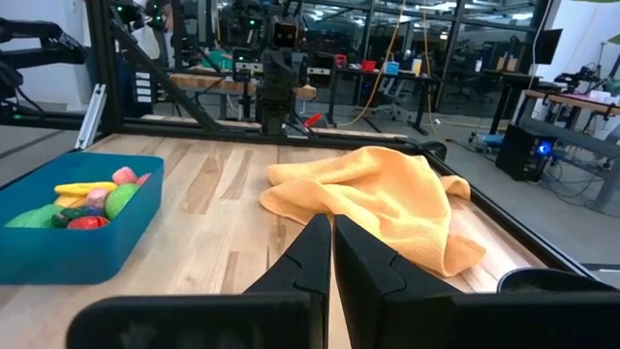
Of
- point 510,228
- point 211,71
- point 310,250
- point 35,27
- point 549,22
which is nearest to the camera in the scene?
point 310,250

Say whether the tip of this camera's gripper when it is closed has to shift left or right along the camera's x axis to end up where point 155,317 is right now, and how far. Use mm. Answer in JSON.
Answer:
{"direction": "left", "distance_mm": 28}

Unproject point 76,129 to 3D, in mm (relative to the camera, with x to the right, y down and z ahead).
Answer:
(-523, -99, 705)

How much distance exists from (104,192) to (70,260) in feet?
0.39

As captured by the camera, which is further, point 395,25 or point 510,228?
point 395,25

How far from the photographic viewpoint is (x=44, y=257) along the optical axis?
0.916ft

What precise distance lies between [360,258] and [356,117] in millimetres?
4714

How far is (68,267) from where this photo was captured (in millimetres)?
289

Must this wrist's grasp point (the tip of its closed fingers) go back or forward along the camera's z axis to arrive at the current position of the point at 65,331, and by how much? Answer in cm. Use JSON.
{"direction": "forward", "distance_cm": 14.9}

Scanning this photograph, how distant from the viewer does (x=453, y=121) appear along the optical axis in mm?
4994

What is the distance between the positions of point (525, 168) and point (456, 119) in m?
2.08

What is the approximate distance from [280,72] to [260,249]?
0.983ft

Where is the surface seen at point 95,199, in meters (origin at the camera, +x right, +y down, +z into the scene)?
(-0.253, 0.031, 0.373)

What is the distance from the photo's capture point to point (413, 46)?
14.493 feet

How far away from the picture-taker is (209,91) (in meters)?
1.71

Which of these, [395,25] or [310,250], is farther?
[395,25]

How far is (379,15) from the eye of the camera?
424.6cm

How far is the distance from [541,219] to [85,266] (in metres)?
2.87

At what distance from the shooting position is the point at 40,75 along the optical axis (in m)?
3.62

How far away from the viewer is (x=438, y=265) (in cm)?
36.8

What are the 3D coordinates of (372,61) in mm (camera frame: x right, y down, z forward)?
(809, -1408, 3969)

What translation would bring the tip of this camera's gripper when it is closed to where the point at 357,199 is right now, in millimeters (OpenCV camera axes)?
(65, 20, 369)

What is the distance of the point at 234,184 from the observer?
0.54 m

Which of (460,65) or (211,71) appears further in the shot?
(460,65)

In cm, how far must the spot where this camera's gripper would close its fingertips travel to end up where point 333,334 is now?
22.1

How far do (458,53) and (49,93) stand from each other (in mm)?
5427

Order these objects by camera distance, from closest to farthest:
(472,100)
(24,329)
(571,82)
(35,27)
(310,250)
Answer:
(310,250) → (24,329) → (35,27) → (571,82) → (472,100)
